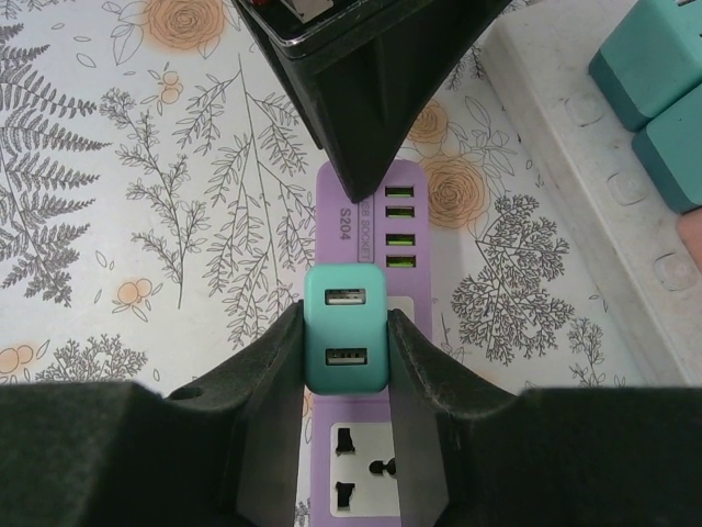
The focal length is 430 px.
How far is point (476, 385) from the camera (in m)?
0.081
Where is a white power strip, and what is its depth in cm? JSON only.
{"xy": [540, 48], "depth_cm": 20.7}
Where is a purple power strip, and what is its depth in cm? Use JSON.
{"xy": [352, 231], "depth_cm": 18.3}
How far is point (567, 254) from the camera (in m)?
0.218
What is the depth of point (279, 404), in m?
0.077
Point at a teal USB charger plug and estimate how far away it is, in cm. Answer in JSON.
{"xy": [344, 293], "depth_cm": 13.3}
